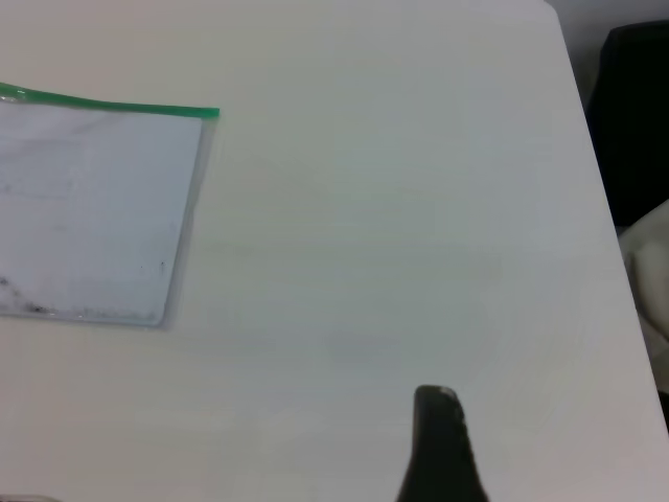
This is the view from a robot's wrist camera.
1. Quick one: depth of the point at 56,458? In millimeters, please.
445 mm
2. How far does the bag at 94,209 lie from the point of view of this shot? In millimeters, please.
555 mm
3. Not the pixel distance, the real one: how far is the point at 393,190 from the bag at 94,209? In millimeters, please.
266 mm
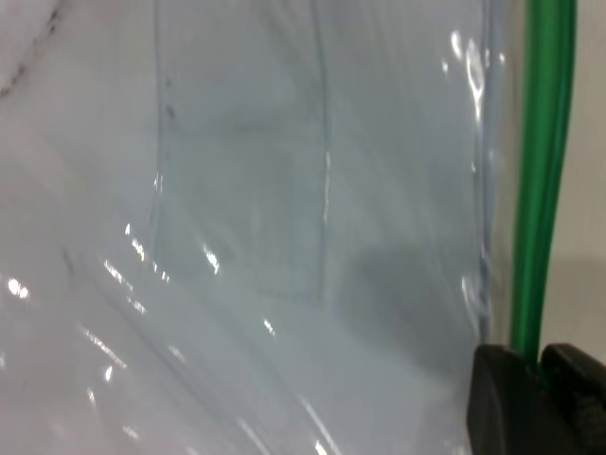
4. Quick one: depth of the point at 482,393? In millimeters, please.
113 mm
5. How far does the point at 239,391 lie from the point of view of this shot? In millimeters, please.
205 mm
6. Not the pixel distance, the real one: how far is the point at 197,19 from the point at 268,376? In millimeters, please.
138 mm
